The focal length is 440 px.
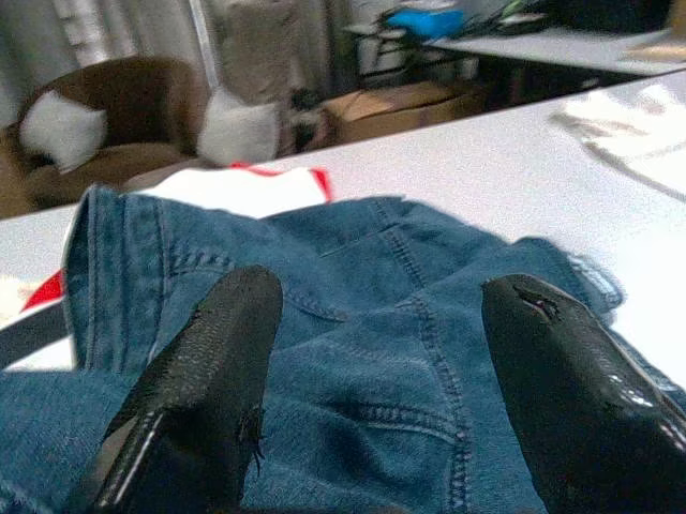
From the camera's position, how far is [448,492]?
0.160 metres

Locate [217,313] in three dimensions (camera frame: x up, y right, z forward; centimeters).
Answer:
(-0.9, -2.2, 7.7)

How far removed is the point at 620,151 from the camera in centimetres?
48.1

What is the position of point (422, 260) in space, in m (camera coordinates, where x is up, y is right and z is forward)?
(0.000, 0.052, 0.291)

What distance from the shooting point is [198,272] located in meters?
0.202

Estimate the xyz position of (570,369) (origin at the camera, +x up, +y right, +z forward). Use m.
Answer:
(-0.016, 0.034, 0.066)

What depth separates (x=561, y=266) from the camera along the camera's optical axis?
283 mm

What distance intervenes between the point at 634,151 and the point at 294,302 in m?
0.439

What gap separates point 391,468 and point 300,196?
1.036ft

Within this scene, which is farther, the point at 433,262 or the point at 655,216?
the point at 655,216

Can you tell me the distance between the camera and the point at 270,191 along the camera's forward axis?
443 mm

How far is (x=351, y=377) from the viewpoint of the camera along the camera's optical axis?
0.595 ft

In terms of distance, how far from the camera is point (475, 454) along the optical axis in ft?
0.559

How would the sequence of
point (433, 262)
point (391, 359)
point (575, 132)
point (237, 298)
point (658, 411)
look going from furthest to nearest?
point (575, 132)
point (433, 262)
point (391, 359)
point (237, 298)
point (658, 411)

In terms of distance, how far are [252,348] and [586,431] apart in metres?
0.055

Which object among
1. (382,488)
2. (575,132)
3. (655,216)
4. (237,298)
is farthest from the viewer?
(575,132)

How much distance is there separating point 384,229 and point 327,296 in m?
0.076

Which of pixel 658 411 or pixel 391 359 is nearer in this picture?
pixel 658 411

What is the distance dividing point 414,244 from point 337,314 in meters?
0.088

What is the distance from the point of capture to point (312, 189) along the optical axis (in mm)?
450

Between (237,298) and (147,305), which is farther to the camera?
(147,305)

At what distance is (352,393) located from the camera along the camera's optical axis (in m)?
0.175
